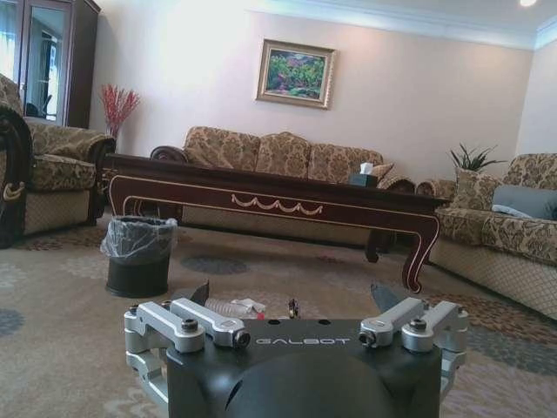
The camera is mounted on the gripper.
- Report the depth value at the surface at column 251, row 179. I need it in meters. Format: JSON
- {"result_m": 1.632}
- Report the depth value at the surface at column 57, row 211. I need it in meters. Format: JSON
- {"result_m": 1.916}
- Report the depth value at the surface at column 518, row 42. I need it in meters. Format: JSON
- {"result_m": 3.667}
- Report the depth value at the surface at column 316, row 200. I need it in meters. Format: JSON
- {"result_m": 1.661}
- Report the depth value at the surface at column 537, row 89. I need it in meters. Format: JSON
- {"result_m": 3.556}
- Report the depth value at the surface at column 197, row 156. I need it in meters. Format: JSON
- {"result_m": 2.912}
